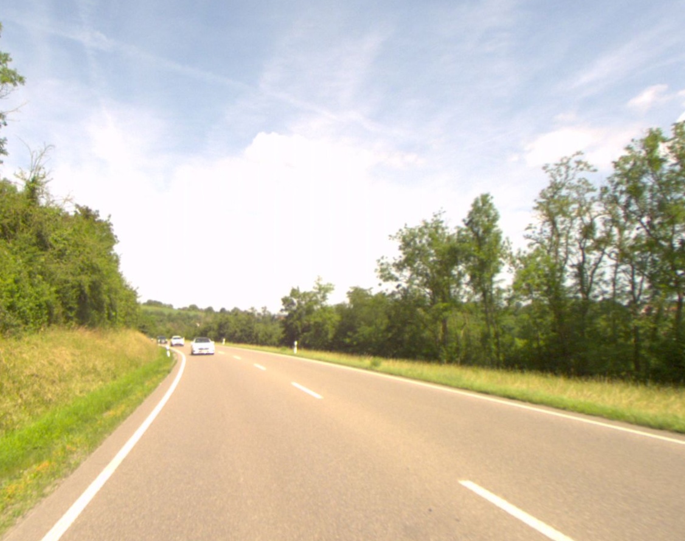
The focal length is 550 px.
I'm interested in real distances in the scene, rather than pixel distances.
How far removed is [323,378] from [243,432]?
36.0 feet

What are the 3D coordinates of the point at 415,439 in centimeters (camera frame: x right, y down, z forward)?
(104, 260, 865)

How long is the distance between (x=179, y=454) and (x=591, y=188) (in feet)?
156

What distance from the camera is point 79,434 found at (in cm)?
858

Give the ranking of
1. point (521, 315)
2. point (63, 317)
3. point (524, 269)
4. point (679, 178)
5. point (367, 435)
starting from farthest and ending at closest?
point (521, 315)
point (524, 269)
point (679, 178)
point (63, 317)
point (367, 435)

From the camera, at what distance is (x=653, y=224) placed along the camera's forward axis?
1543 inches

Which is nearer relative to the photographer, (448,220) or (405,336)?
(448,220)

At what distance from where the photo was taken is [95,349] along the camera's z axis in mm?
23128

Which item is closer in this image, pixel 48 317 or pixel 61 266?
pixel 48 317

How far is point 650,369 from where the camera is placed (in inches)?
1466

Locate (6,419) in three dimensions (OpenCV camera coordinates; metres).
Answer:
(-6.31, 2.75, 9.09)

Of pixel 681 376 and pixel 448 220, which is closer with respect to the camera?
pixel 681 376

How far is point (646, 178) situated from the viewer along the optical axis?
3981cm

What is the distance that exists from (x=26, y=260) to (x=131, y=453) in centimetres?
1472

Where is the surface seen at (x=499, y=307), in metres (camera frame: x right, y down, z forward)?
(12.87, 3.49, 52.12)

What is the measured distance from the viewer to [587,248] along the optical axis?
4736cm

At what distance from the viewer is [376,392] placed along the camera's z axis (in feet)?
49.8

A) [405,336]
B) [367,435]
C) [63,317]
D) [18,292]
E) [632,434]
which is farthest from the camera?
[405,336]

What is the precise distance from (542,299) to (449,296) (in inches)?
516

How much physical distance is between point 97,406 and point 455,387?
9.89 meters

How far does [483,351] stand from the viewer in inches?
2252

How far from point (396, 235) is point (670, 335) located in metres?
28.8

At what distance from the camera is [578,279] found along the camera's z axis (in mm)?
43327
